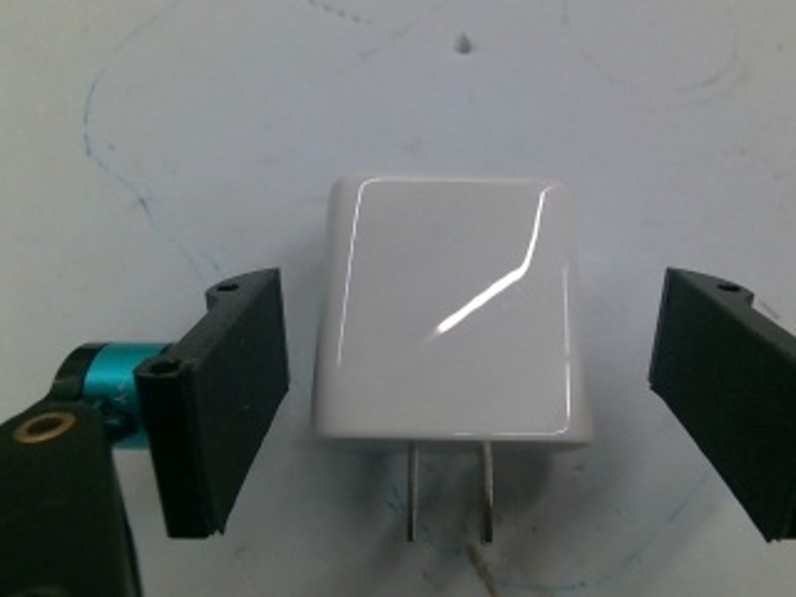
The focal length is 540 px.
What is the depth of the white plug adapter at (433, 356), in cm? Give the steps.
Real size: about 4.5 cm
Edges: (317, 356), (580, 356)
Apparent size = 580 - 317 = 263 px
Distance from the camera = focal length * real size / apparent size = 540 * 4.5 / 263 = 9.2 cm
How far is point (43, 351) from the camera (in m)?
0.112
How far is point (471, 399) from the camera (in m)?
0.089
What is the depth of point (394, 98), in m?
0.137
